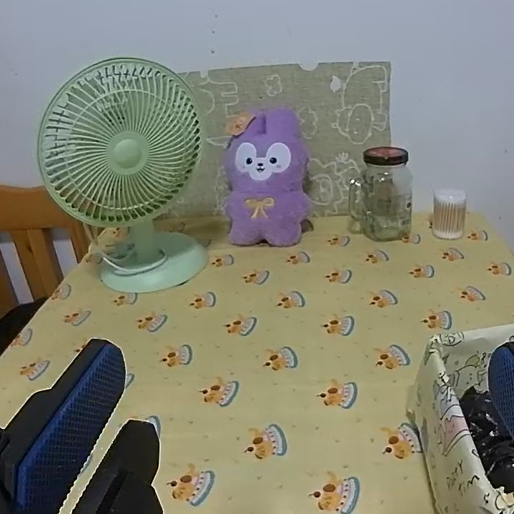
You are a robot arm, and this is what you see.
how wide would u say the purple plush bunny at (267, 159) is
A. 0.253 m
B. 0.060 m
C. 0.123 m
C
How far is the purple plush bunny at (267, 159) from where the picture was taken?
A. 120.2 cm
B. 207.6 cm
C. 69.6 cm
C
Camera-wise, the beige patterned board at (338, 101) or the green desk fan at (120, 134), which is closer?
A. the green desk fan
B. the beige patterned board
A
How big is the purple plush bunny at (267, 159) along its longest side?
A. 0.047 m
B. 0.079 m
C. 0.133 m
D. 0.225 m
D
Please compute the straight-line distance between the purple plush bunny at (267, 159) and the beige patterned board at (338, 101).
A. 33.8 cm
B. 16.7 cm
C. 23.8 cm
B
